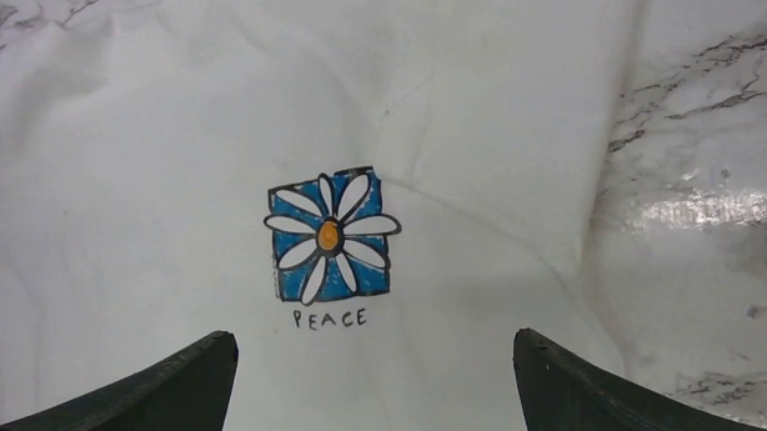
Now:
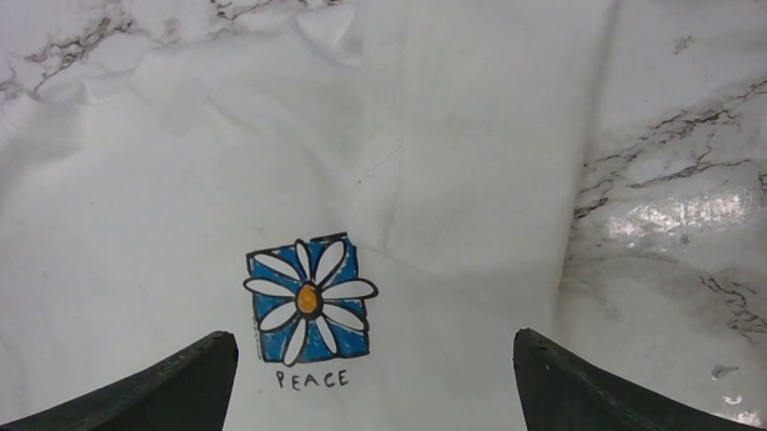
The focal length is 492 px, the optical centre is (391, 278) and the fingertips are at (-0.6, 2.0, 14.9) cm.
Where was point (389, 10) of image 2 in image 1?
out of view
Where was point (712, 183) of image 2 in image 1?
[757, 112]
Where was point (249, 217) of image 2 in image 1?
[272, 152]
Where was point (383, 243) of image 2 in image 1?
[408, 177]
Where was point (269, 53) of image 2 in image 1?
out of view
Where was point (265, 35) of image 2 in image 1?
out of view
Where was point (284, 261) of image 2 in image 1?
[306, 197]
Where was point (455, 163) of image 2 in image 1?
[486, 92]
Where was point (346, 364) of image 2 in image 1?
[365, 302]
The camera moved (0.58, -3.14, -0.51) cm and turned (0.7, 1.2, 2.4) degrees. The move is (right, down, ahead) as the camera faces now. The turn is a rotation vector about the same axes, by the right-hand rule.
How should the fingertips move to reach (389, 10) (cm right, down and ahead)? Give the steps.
Match in image 1: out of view, so can't triangulate
Depth by eye ~ 23.7 cm
Right of the camera = (x - centre x) * depth / focal length = (389 - 391) * 23.7 / 492 = -0.1 cm
Down from the camera = (y - centre y) * depth / focal length = (10 - 278) * 23.7 / 492 = -12.9 cm
Offset = (right, down, depth) - fingertips = (-0.1, -12.9, 23.7) - (-0.6, 2.0, 14.9) = (0.5, -14.9, 8.8) cm
Between the fingers? no
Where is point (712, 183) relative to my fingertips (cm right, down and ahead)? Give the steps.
Match in image 1: (757, 112)
Lens distortion: small
With the camera's turn undone = (757, 112) rotated by (-0.7, -1.2, -2.4) degrees = (733, 106)
Shift in y = 106 - 183 = -77 px
Pixels from centre = 106 - 278 = -172 px
Depth = (focal length * move down - pixels from centre * move ahead) / shift = (492 * (-3.14) - (-172) * (-0.51)) / (-77) = (-1544.88 - 87.72) / (-77) = -1632.6 / (-77) = 21.2 cm
Right of the camera ~ 14.0 cm
Down from the camera ~ -4.2 cm
Offset = (right, down, depth) - fingertips = (14.0, -4.2, 21.2) - (-0.6, 2.0, 14.9) = (14.6, -6.2, 6.3) cm
Between the fingers? no
